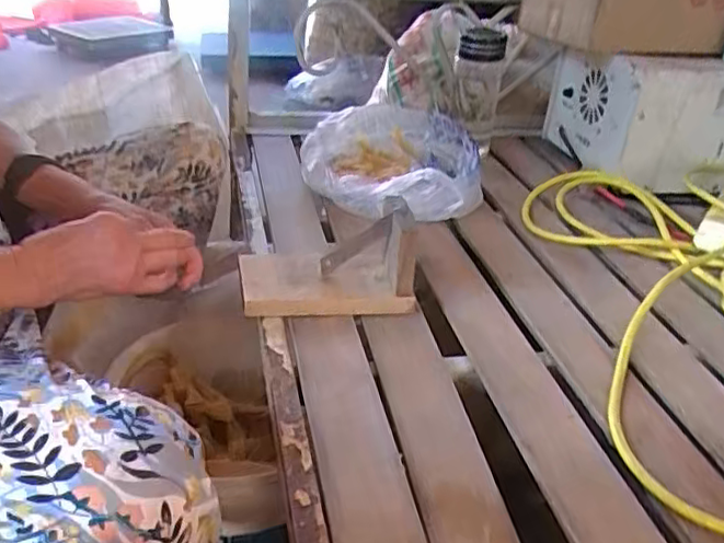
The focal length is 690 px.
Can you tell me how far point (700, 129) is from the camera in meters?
0.900

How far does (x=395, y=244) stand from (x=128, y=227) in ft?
0.786

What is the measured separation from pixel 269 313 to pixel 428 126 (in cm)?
51.0

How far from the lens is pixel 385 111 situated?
1067 mm

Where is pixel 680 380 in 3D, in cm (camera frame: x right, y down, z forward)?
(27.8, 9.5, 61.2)

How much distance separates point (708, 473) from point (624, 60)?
0.594 metres

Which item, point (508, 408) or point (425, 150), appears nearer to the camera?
point (508, 408)

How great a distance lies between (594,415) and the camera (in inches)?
22.11

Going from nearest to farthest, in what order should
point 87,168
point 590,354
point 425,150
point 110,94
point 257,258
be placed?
point 590,354, point 257,258, point 87,168, point 425,150, point 110,94

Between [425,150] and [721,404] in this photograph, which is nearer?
[721,404]

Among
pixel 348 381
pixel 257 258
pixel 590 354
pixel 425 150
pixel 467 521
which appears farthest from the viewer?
pixel 425 150

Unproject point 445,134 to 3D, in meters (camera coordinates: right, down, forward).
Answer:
(0.118, -0.195, 0.986)

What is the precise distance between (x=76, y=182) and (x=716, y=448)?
61.2 centimetres

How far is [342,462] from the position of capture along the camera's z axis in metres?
0.487

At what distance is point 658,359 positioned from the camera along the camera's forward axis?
0.636 meters

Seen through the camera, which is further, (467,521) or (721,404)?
(721,404)

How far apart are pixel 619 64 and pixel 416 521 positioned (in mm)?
720

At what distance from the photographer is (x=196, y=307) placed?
0.840m

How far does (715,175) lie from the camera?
937mm

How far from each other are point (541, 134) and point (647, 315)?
0.516 m

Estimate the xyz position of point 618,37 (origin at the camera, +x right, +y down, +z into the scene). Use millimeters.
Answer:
(335, -306, 917)

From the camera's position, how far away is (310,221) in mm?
834

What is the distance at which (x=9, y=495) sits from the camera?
381 millimetres
